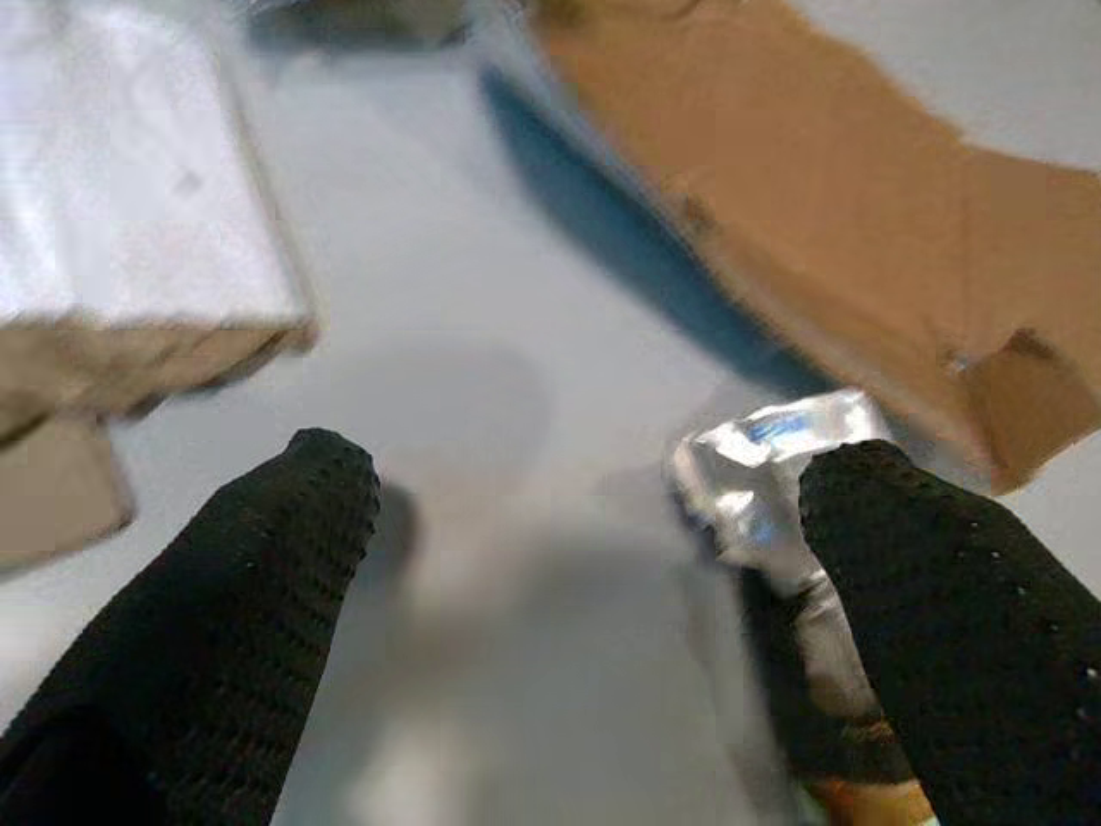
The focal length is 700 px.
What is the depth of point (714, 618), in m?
0.13
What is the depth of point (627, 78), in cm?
17.9
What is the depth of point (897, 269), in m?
0.19
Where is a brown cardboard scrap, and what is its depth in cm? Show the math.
Location: (62, 491)
Edge pixels: (33, 427), (70, 549)
Size in the image = √((70 - 33)² + (549 - 427)²) = 127 px
True size ≈ 2.0 cm
Distance from the camera = focal length · true size / size in the image = 700 · 2.0 / 127 = 11.0 cm
